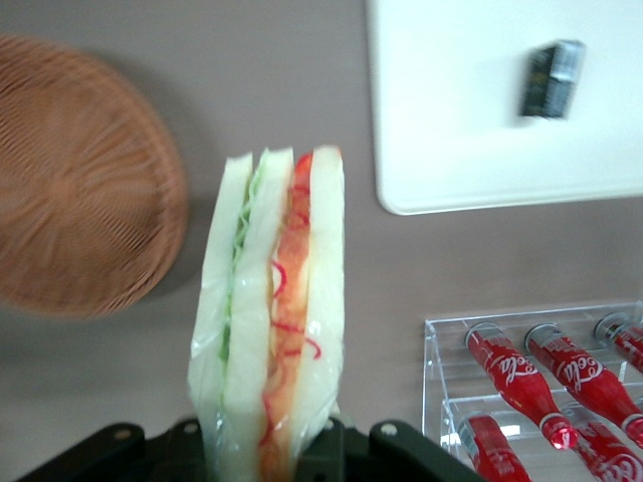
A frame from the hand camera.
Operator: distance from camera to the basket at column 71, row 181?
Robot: In camera coordinates, the basket at column 71, row 181 has a depth of 0.441 metres.
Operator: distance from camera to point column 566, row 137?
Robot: In camera coordinates, point column 566, row 137 has a depth of 0.462 metres.
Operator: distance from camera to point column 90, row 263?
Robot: In camera coordinates, point column 90, row 263 has a depth of 0.473 metres.
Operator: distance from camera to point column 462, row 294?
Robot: In camera coordinates, point column 462, row 294 has a depth of 0.528 metres.
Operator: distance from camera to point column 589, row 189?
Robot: In camera coordinates, point column 589, row 189 has a depth of 0.485 metres.
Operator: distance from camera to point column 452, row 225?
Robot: In camera coordinates, point column 452, row 225 has a depth of 0.495 metres.
